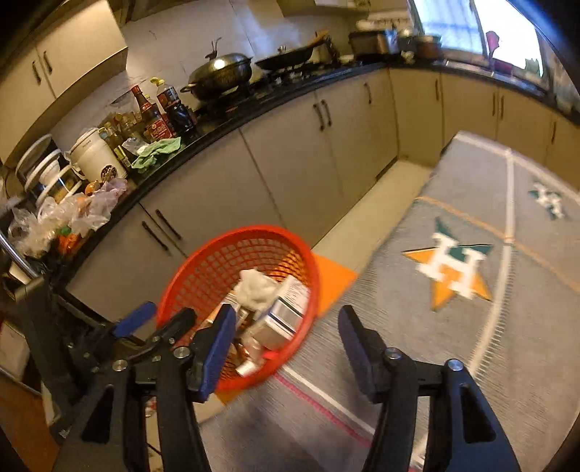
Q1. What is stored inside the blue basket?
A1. The basket is red, not blue.

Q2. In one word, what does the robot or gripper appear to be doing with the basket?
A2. Handling

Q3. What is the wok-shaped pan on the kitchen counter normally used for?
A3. It is normally used for cooking food over heat.

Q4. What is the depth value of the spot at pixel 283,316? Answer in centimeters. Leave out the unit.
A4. 20.5

